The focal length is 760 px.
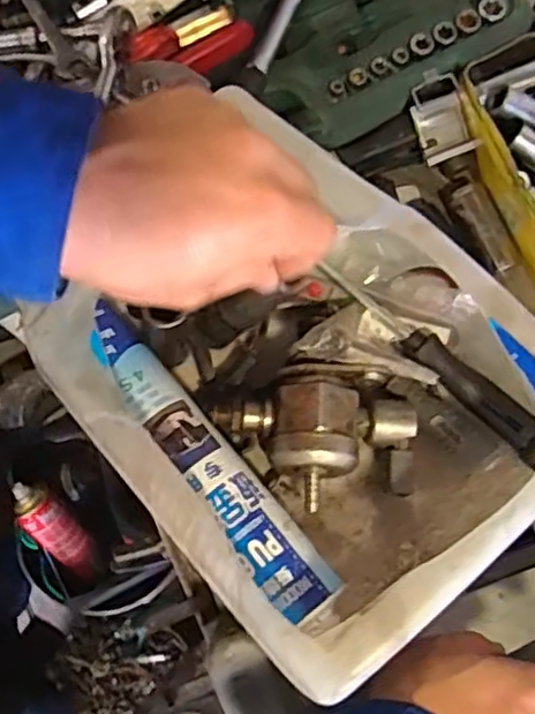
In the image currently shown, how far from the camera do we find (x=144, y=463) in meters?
0.362

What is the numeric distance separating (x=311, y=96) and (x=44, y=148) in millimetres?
386

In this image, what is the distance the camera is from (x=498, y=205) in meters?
0.639

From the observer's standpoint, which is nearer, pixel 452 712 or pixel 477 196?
pixel 452 712

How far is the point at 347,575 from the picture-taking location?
16.42 inches

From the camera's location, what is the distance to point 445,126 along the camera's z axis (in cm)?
64.6

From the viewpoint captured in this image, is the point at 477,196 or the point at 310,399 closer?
the point at 310,399

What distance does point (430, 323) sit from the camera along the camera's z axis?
17.42 inches

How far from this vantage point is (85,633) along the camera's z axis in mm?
1207

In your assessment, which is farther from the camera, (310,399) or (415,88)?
(415,88)

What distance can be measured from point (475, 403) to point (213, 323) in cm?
15.5

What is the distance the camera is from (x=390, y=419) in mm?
420

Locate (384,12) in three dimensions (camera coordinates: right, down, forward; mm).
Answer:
(98, -290, 665)

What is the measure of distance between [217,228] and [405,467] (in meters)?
0.182

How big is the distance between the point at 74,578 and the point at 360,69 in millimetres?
802

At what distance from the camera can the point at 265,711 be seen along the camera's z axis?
0.460 meters

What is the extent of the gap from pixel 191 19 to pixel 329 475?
411 mm

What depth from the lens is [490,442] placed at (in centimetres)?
42.7

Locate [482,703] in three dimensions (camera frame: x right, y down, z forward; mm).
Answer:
(117, 190, 411)

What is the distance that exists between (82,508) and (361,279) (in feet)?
2.548

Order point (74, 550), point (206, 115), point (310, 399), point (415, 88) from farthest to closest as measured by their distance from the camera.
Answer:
point (74, 550) → point (415, 88) → point (310, 399) → point (206, 115)

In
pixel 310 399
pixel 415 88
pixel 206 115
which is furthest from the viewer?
pixel 415 88

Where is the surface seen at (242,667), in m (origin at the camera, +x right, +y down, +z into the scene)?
(-0.016, 0.198, 0.473)
